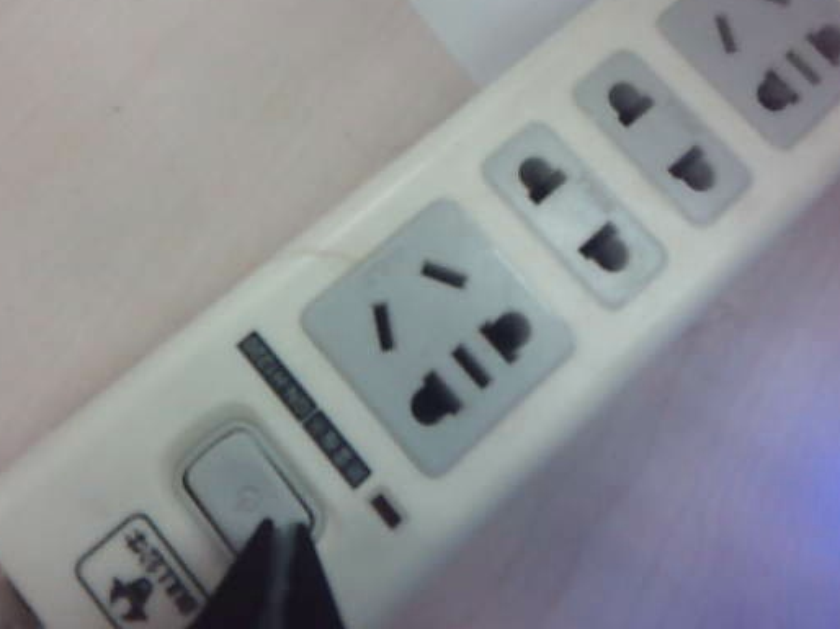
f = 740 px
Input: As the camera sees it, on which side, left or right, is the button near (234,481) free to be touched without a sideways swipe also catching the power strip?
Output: left
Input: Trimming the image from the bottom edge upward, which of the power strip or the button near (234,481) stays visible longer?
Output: the power strip
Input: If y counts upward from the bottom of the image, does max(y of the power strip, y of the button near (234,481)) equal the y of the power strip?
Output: yes
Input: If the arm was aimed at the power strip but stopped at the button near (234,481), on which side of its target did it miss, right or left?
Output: left
